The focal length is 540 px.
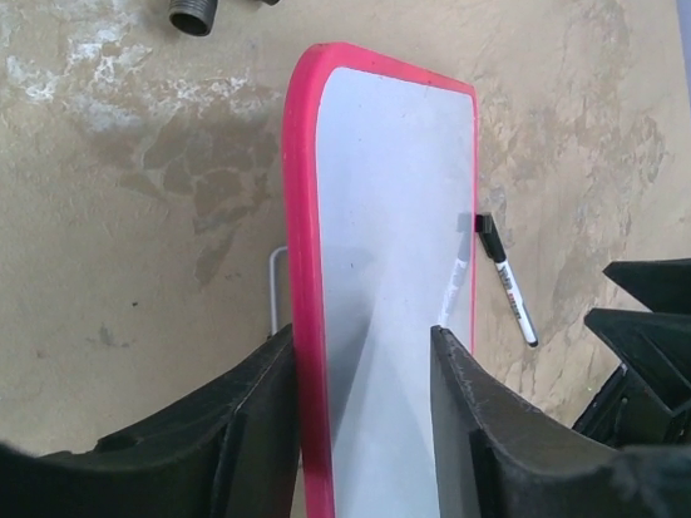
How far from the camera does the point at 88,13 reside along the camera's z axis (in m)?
0.256

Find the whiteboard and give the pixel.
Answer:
(389, 193)

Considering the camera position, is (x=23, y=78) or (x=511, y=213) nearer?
(x=23, y=78)

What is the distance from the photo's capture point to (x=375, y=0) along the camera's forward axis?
33.8 centimetres

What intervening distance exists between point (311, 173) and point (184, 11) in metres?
0.171

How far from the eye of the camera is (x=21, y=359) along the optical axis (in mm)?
265

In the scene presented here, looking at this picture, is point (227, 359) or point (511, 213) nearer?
point (227, 359)

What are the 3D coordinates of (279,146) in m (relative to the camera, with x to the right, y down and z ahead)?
(-0.038, -0.066, 0.319)

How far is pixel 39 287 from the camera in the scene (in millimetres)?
264

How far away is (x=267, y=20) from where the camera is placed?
11.93 inches

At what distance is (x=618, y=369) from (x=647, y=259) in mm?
132

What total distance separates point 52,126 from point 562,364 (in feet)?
1.539

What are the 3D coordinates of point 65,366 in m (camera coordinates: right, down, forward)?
(-0.135, 0.052, 0.276)

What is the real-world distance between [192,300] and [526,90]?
0.310 metres

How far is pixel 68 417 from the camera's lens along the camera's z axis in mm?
280

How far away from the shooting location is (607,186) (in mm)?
521

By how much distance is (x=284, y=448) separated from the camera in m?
0.115

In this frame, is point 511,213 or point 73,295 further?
point 511,213
